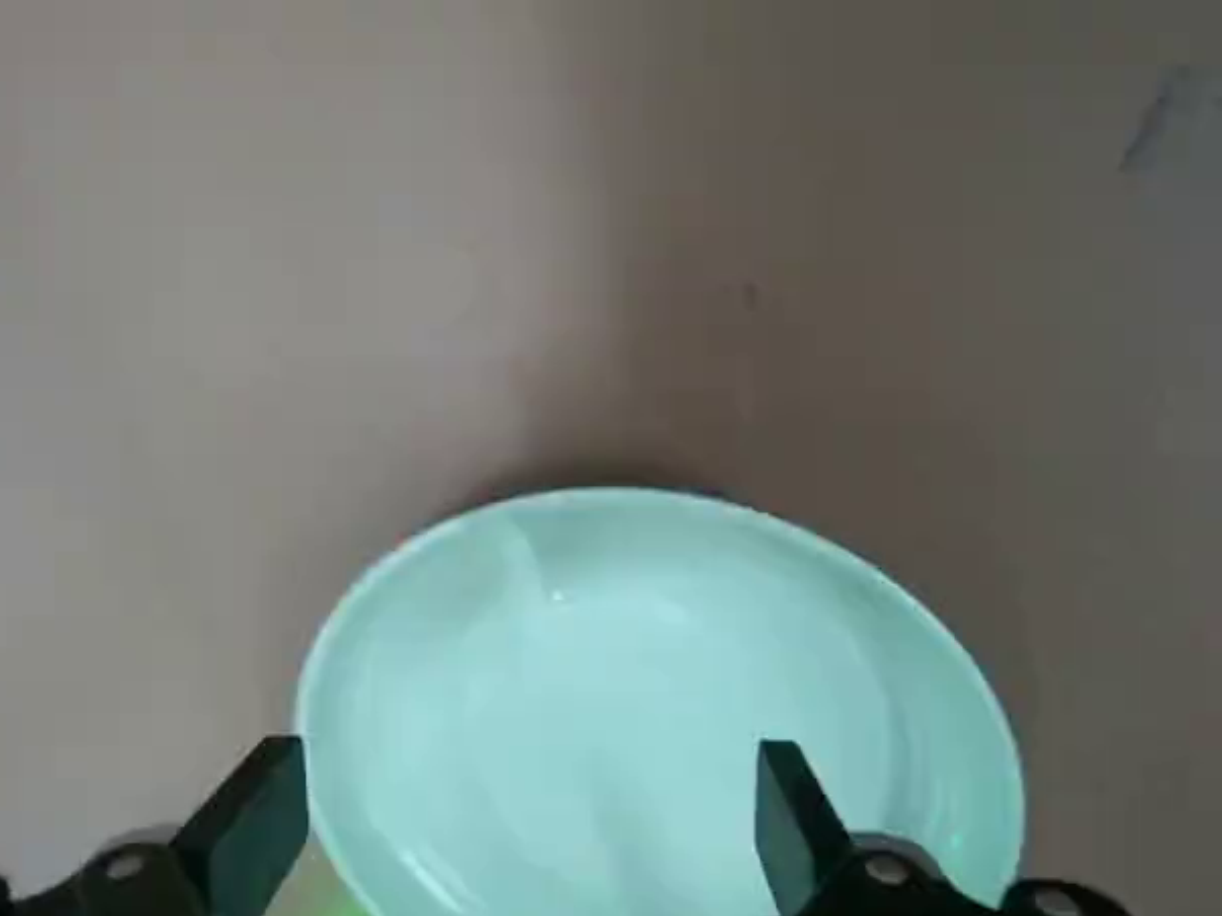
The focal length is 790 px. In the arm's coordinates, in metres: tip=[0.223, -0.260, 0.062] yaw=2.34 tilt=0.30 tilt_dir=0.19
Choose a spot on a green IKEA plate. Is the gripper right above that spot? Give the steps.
Green IKEA plate: at (544, 694)
Going straight down, the gripper lands at: (590, 593)
Gap right in the picture ≈ -0.014 m
Gap up in the picture ≈ -0.036 m
Picture right, in the arm's axes = (cos(yaw), sin(yaw)) = (cos(2.34), sin(2.34)) = (-0.696, 0.718)
Picture up, in the arm's axes = (-sin(yaw), cos(yaw)) = (-0.718, -0.696)
Move = gap right × picture right + gap up × picture up = -0.014 × (-0.696, 0.718) + (-0.036) × (-0.718, -0.696) = (0.036, 0.015) m
Goal = tip + move = (0.223, -0.260) + (0.036, 0.015) = (0.259, -0.245) m
Length of the move = √(0.036² + 0.015²) = 0.039 m
Lined up (within 0.02 m)? 0.039 ≥ 0.02, so no
